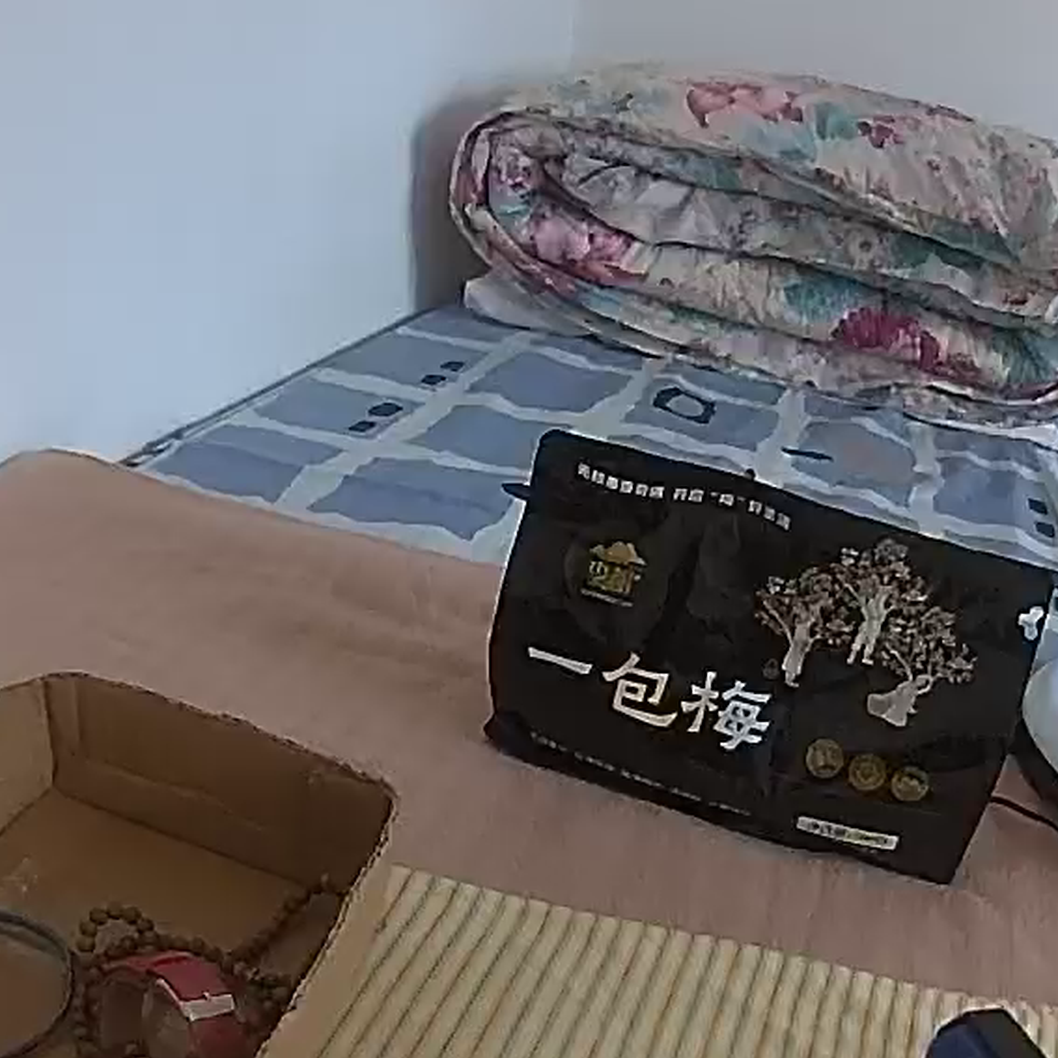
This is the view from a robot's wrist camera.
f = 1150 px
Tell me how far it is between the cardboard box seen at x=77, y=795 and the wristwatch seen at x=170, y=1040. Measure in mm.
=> Close to 176 millimetres.
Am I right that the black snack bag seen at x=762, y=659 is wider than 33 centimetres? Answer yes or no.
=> No
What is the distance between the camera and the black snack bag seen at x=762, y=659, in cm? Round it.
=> 49 centimetres.
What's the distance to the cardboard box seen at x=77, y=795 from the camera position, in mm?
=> Around 473 millimetres.
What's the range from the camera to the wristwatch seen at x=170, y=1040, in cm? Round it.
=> I'd estimate 32 centimetres.
